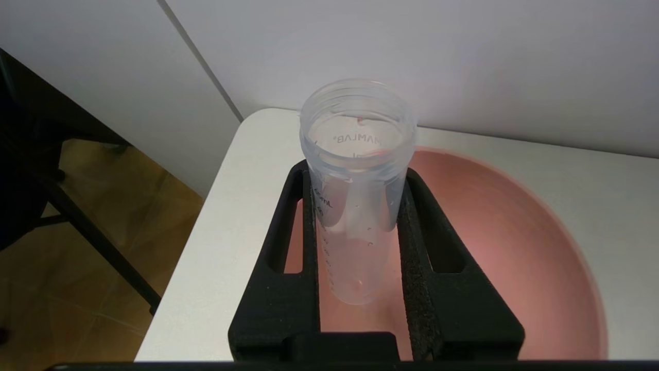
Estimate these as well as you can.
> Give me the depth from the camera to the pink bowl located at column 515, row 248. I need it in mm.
About 178mm
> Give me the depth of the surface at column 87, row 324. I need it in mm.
About 1048mm
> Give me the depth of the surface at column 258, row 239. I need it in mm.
About 258mm
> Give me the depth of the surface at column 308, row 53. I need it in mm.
About 228mm
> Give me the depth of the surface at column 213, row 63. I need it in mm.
About 267mm
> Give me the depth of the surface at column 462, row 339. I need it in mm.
About 63mm
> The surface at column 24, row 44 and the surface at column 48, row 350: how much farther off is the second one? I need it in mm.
About 649mm
